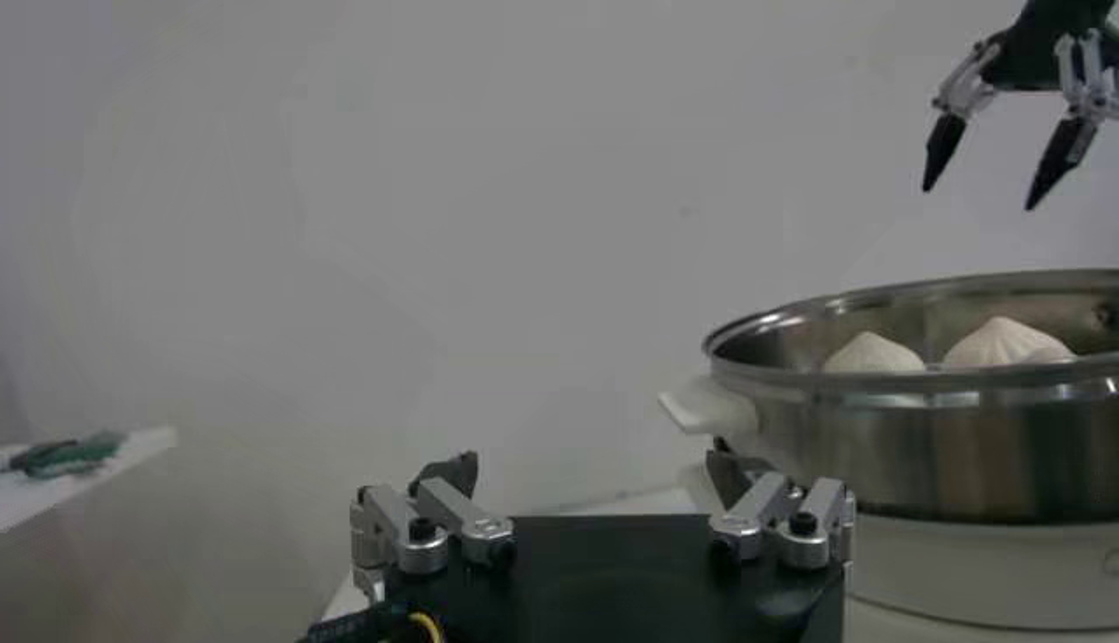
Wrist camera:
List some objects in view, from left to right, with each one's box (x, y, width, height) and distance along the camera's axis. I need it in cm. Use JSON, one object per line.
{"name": "silver metal steamer pot", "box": [661, 269, 458, 255], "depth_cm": 25.1}
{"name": "white steamed bun", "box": [822, 332, 103, 42], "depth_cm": 42.9}
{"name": "white steamed bun", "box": [942, 316, 132, 53], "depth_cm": 39.6}

